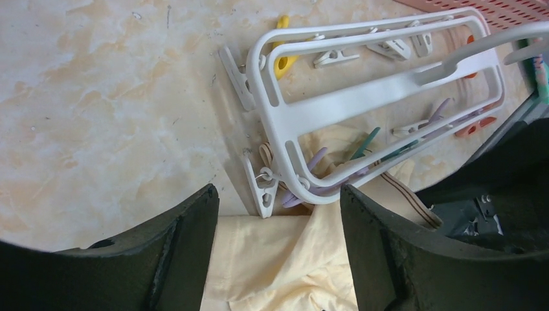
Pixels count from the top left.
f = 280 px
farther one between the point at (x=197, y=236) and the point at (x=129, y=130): the point at (x=129, y=130)
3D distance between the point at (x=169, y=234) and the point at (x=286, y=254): 139mm
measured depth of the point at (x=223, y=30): 232mm
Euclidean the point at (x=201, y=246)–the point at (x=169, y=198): 100mm
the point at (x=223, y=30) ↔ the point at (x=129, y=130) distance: 111mm
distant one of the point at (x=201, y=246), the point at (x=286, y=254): the point at (x=286, y=254)
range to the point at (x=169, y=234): 84mm
